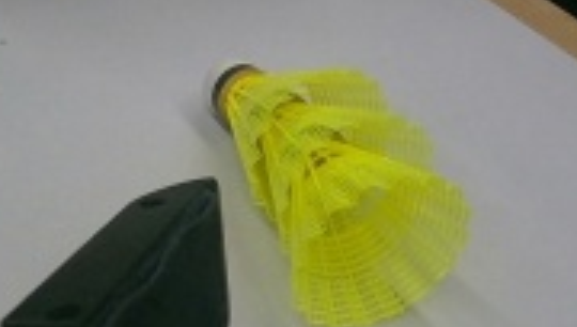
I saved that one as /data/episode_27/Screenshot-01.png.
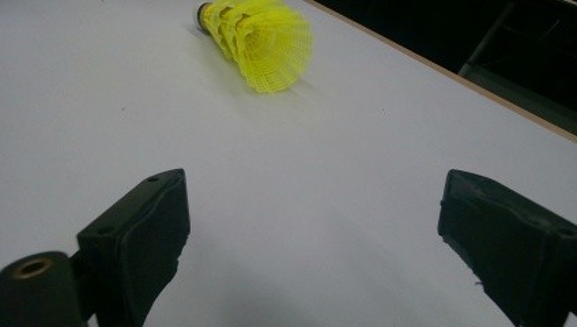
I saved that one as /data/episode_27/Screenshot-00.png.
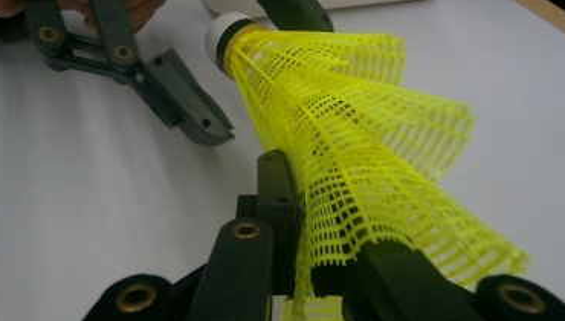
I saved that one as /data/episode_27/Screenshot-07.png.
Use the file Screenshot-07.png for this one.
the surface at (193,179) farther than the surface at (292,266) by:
9.9 cm
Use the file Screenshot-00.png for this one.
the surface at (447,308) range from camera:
14.3 cm
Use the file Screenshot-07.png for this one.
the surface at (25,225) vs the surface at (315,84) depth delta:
4.9 cm
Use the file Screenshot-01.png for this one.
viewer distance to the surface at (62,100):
30.9 cm
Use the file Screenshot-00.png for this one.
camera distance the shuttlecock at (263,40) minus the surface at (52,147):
9.0 cm
